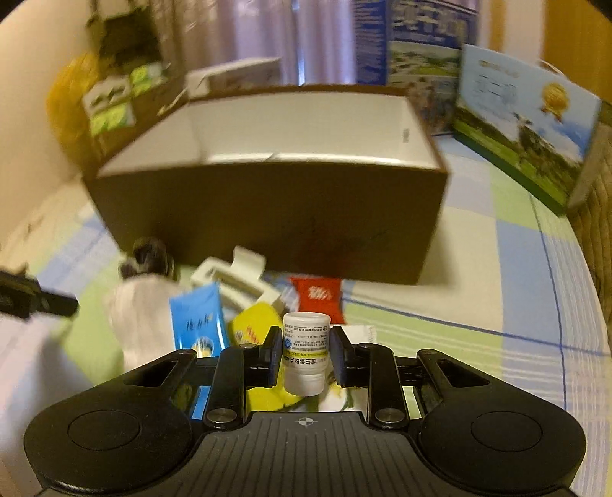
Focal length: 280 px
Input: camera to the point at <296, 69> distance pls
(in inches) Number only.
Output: 49
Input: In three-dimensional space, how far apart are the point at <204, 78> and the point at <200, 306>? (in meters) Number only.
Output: 0.49
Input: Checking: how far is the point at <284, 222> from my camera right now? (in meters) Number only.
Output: 0.23
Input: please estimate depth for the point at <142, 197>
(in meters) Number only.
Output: 0.23
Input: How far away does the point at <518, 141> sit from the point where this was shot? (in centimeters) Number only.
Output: 34
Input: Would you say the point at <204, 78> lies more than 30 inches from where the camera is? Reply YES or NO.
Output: NO
